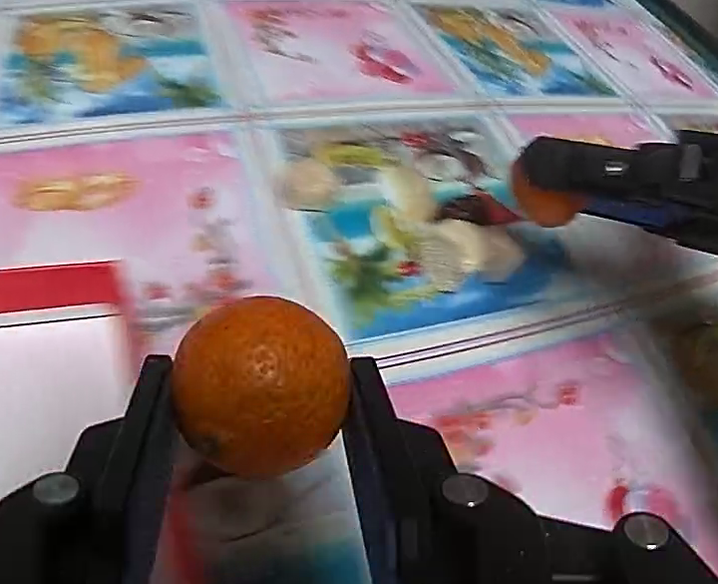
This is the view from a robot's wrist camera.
<question>nearer the camera? the surface at (593, 124) or the surface at (146, 295)</question>
<answer>The surface at (146, 295)</answer>
<question>Could you estimate how far the surface at (692, 359) is from the camera? Roughly is fine. Say it as you would aloud.</question>
<answer>Twenty-six centimetres</answer>
<question>Is the surface at (596, 389) or the surface at (208, 498) the nearer one?</question>
<answer>The surface at (208, 498)</answer>
<question>Judging by depth only, is the surface at (373, 462) nearer to the viewer than the surface at (192, 283)? Reply YES or NO.</question>
<answer>YES</answer>
